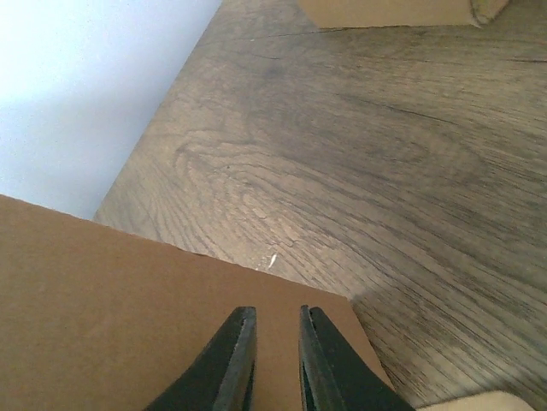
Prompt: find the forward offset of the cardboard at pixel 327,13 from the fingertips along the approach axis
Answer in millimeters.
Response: Approx. 287 mm

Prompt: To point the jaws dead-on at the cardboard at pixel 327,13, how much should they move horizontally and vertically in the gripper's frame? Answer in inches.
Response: Right 1.9 in, up 4.1 in

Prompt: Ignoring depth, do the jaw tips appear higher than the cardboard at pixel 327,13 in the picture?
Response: No

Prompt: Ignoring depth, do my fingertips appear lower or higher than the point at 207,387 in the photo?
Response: Higher

